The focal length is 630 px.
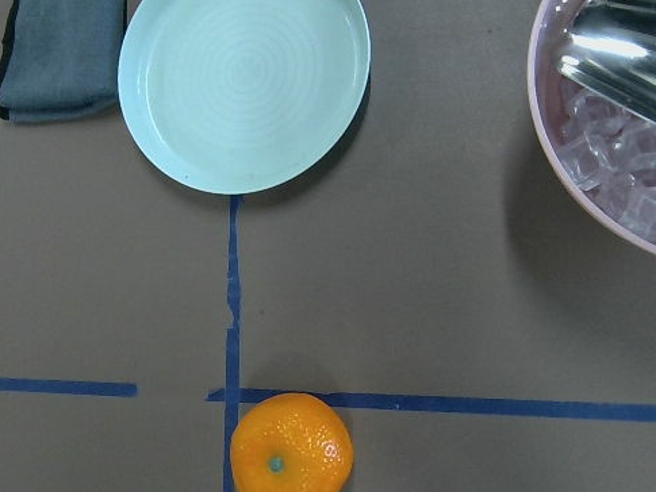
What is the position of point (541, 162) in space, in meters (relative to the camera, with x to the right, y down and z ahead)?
(0.138, -0.054, 0.409)

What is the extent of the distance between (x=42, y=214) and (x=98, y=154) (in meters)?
0.065

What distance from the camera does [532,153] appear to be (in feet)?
1.348

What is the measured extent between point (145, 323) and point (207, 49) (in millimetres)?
210

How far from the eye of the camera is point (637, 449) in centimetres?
38.2

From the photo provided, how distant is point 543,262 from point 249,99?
9.12 inches

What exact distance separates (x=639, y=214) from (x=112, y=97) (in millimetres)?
365

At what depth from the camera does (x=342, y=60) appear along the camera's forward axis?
439mm

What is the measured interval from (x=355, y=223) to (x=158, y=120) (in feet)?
0.554

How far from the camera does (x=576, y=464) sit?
1.273 feet

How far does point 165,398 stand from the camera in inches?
17.59

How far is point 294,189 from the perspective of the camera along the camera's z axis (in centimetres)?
44.2

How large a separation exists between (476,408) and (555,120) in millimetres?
183

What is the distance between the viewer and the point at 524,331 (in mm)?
401

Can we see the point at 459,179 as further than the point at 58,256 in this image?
No

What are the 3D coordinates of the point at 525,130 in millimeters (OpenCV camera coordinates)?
(129, -76, 413)

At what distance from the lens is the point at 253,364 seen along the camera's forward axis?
0.436m

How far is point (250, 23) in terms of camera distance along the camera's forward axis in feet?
1.502

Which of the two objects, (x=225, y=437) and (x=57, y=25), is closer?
(x=225, y=437)

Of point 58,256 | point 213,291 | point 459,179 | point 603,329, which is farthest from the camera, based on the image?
point 58,256

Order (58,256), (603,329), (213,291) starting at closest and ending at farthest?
(603,329) < (213,291) < (58,256)

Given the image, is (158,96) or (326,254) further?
(158,96)

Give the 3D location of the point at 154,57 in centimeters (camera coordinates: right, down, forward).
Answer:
(-13.2, -14.4, 47.0)
